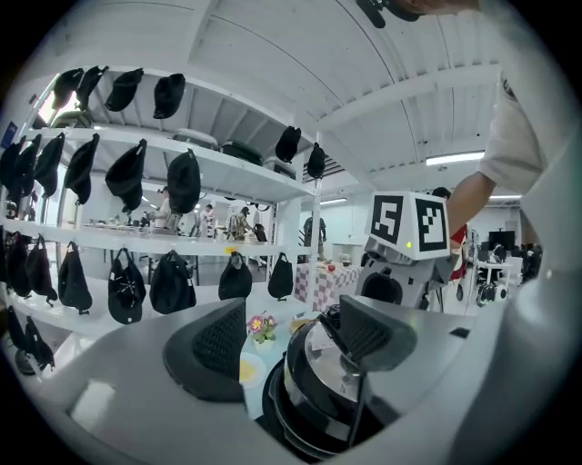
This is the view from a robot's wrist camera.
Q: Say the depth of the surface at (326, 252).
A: Around 452.3 cm.
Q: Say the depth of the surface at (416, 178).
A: Around 261.2 cm.
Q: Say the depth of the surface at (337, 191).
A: Around 435.9 cm.
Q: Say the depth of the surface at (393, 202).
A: Around 12.6 cm.
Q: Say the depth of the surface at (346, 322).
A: Around 7.7 cm.
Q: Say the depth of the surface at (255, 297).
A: Around 96.1 cm.
